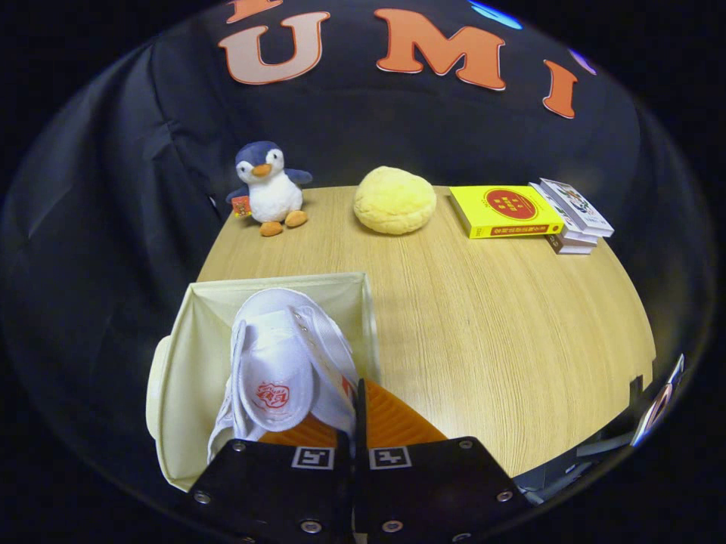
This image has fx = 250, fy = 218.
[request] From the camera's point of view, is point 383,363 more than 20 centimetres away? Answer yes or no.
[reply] Yes.
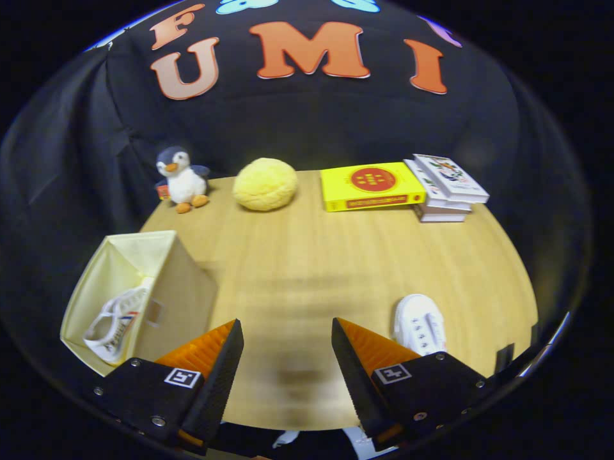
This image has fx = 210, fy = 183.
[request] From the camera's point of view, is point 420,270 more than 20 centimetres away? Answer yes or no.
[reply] Yes.
